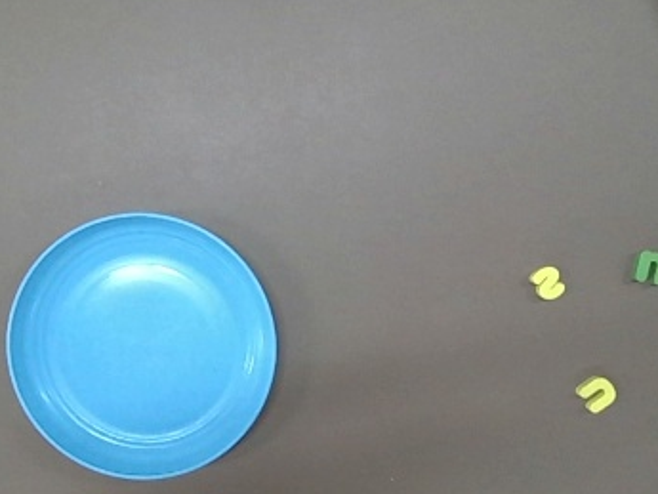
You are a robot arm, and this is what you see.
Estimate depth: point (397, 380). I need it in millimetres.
570 millimetres or so.
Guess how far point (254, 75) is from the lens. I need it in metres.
The camera is 0.556 metres from point (254, 75).
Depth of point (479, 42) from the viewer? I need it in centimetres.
Its depth is about 56.9 centimetres.
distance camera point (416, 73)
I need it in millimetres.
566 millimetres or so.
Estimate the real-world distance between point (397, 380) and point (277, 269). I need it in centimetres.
Estimated: 12.5 centimetres.
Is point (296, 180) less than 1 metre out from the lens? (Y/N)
Y
